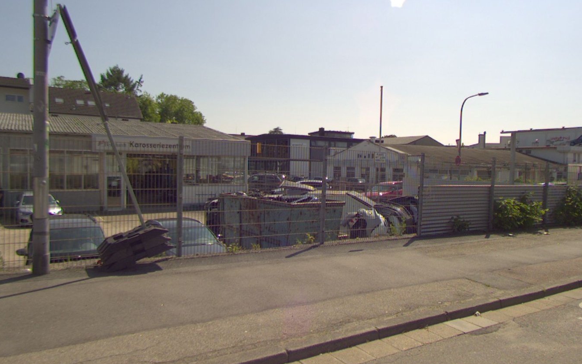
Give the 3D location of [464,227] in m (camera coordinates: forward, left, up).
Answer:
(9.60, -3.93, -0.98)

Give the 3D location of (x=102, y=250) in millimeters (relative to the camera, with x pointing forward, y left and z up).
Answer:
(5342, 2293, -799)

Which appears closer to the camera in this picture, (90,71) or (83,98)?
(90,71)

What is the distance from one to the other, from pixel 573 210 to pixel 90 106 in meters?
61.8

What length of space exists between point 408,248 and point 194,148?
24.5 m

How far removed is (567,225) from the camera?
1147 centimetres

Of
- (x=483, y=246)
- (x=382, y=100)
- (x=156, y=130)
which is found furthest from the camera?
(x=156, y=130)

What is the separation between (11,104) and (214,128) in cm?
3661

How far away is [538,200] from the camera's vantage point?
11.2 meters

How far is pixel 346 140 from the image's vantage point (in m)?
76.6

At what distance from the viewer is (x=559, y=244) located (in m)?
8.73

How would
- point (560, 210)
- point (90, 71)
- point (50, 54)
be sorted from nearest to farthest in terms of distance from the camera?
point (90, 71)
point (50, 54)
point (560, 210)

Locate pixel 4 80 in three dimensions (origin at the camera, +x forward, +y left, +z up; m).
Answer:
(56.71, 36.81, 12.56)

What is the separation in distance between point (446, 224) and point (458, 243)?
1.01 meters

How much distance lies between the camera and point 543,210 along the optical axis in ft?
34.5

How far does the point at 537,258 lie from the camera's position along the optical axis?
7425 millimetres

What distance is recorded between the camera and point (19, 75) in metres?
61.9

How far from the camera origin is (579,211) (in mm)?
12065

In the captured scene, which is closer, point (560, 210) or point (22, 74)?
point (560, 210)

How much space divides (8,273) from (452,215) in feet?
38.1

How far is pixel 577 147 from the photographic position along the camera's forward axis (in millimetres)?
64624

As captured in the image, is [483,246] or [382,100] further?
[382,100]

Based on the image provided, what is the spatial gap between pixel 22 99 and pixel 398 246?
6464 cm
